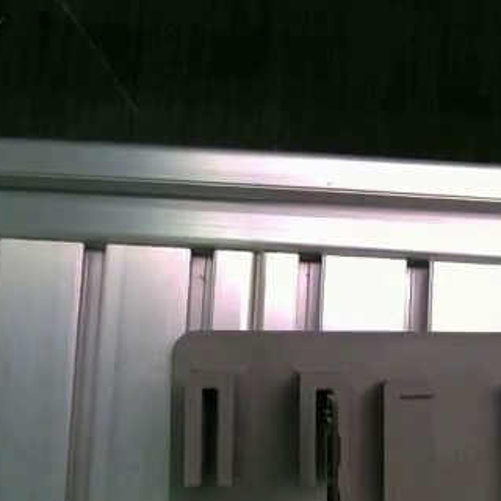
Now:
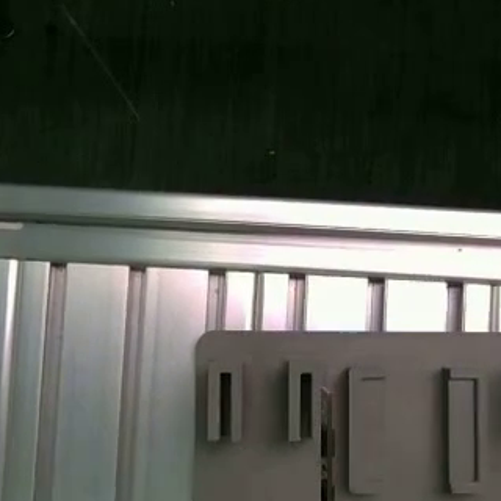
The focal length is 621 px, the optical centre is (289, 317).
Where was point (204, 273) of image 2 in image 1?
[185, 252]
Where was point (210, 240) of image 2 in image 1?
[194, 209]
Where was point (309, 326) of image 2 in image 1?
[326, 325]
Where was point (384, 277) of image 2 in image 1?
[428, 259]
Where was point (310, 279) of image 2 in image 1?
[328, 261]
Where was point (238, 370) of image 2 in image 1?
[229, 384]
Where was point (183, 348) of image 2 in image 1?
[156, 354]
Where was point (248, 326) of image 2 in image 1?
[244, 325]
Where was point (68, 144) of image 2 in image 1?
[59, 139]
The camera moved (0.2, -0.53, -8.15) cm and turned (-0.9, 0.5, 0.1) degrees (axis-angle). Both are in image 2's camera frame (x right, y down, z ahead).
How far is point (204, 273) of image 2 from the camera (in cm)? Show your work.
Same point in image 1: (185, 252)
Lens distortion: small
With the camera's turn undone = (185, 252) rotated by (0.9, -0.5, -0.1) degrees = (179, 242)
Parallax in y = 242 - 273 = -31 px
Pixels from centre = 242 - 317 = -75 px
Depth = (focal length * move down - pixels from centre * move ahead) / parallax = (621 * (-0.53) - (-75) * (-8.15)) / (-31) = (-329.13 - 611.25) / (-31) = -940.38 / (-31) = 30.3 cm
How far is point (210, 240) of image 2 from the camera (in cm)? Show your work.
Same point in image 1: (194, 209)
Lens distortion: small
With the camera's turn undone = (194, 209) rotated by (0.9, -0.5, -0.1) degrees = (188, 199)
Parallax in y = 199 - 240 = -41 px
Pixels from centre = 199 - 317 = -118 px
Depth = (focal length * move down - pixels from centre * move ahead) / parallax = (621 * (-0.53) - (-118) * (-8.15)) / (-41) = (-329.13 - 961.7) / (-41) = -1290.83 / (-41) = 31.5 cm
